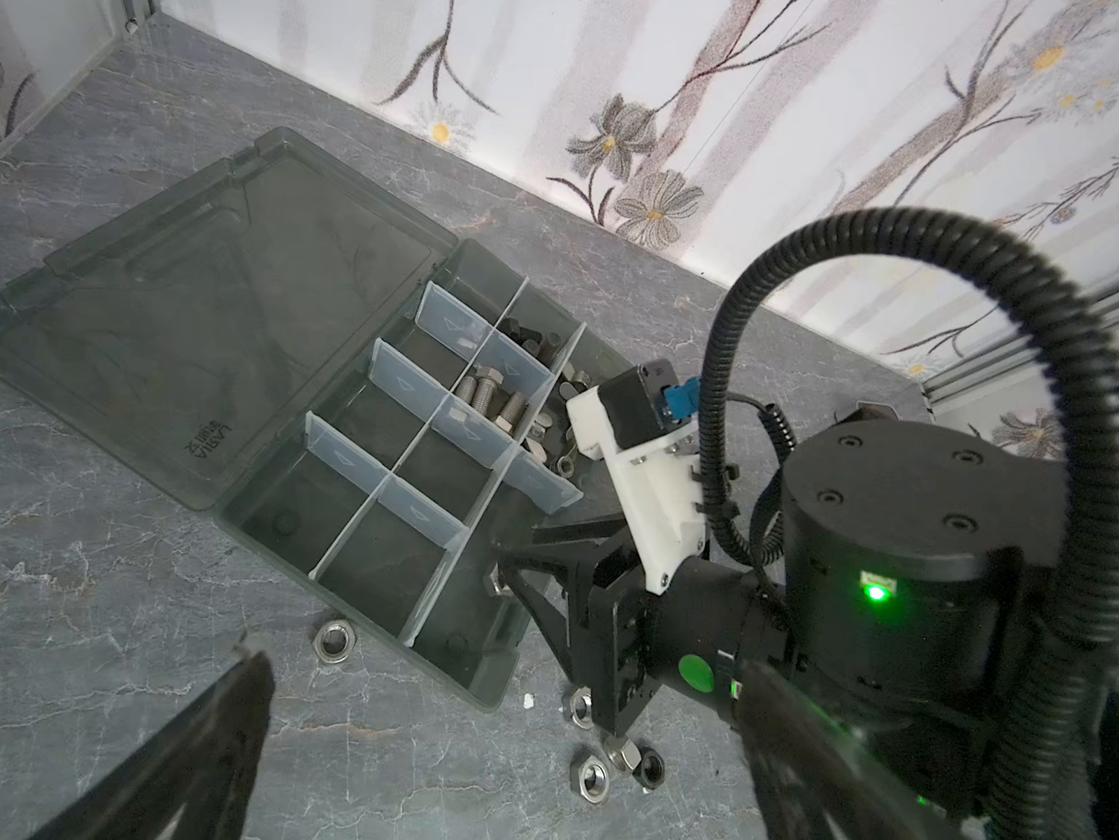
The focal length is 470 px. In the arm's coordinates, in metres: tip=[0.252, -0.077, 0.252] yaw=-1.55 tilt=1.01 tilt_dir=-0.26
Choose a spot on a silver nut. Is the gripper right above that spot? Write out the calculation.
Silver nut: pixel (588, 774)
Spot straight below the gripper: (342, 683)
Offset right in the picture ≈ 0.171 m
Offset up in the picture ≈ -0.054 m
Picture right, in the arm's axes = (cos(yaw), sin(yaw)) = (cos(-1.55), sin(-1.55)) = (0.021, -1.000)
Picture up, in the arm's axes = (-sin(yaw), cos(yaw)) = (1.000, 0.021)
Move = offset right · picture right + offset up · picture up = 0.171 · (0.021, -1.000) + (-0.054) · (1.000, 0.021) = (-0.050, -0.172) m
New position = tip + move = (0.252, -0.077) + (-0.050, -0.172) = (0.202, -0.249) m
Distance to move = √((-0.050)² + (-0.172)²) = 0.179 m
Lined up (within 0.02 m)? 0.179 ≥ 0.02, so no
